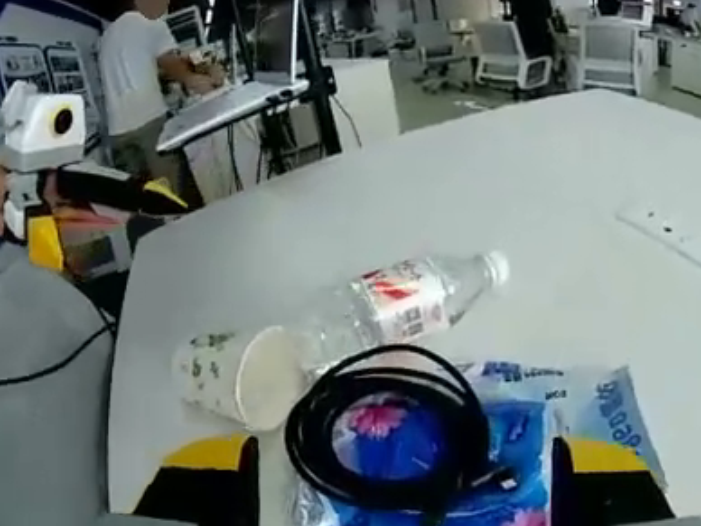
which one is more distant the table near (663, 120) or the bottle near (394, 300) the table
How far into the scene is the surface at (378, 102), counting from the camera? roughly 200.6 centimeters
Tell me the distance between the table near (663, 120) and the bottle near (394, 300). roughly 80.2 centimeters
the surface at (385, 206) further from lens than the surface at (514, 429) yes
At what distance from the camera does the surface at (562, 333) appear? roughly 25.5 centimeters
